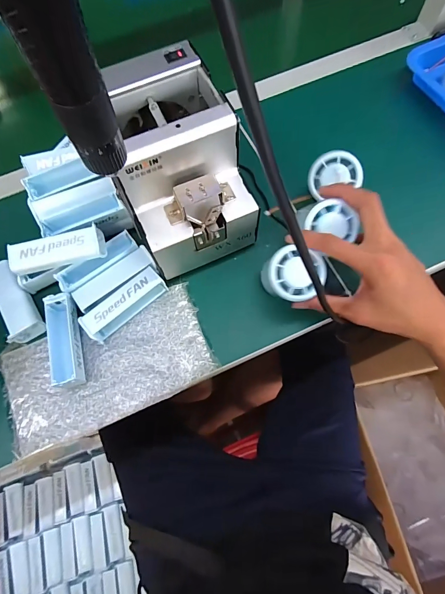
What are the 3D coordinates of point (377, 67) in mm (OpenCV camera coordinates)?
(239, -354, 484)

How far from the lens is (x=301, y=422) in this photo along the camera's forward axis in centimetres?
53.0

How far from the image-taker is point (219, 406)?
2.653 feet

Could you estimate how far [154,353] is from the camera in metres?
0.357

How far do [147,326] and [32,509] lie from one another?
0.634m

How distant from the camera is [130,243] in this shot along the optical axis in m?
0.385

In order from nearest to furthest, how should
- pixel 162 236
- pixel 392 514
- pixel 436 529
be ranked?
pixel 162 236 → pixel 392 514 → pixel 436 529

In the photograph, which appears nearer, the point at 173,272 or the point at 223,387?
the point at 173,272

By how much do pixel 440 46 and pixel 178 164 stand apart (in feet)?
1.490

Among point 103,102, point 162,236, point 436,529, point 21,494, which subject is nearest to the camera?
point 103,102

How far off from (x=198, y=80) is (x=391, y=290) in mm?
285

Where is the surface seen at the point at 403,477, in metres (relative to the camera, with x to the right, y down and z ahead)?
(0.501, 0.498, 0.875)

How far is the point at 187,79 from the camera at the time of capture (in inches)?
12.69

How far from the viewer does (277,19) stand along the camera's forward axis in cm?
88.4

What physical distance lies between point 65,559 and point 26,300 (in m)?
0.630

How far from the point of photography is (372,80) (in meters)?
0.485

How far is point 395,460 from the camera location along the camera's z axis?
0.894 m

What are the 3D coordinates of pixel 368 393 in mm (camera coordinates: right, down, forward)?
(455, 302, 985)

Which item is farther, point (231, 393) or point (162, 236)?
point (231, 393)

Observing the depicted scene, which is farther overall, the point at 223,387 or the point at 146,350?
the point at 223,387

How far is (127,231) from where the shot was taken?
386mm

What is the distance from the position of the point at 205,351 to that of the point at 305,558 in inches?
10.59

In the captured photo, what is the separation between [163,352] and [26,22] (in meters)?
0.288
